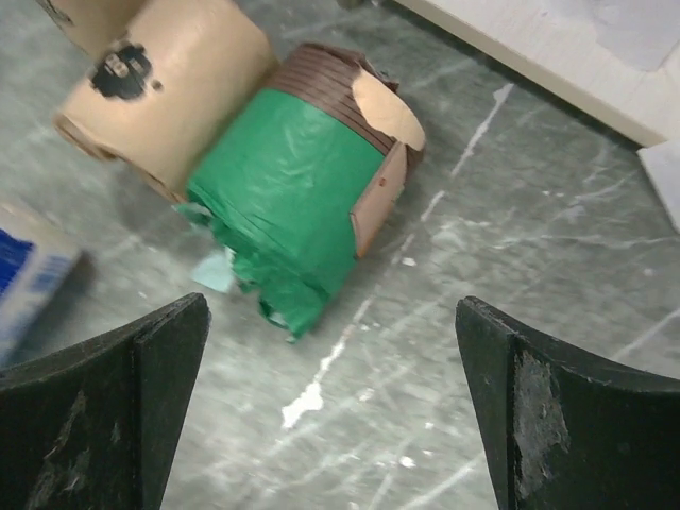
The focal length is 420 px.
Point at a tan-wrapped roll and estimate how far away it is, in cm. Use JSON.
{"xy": [189, 61], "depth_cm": 25.6}
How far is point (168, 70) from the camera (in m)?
0.252
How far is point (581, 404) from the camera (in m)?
0.073
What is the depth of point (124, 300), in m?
0.324
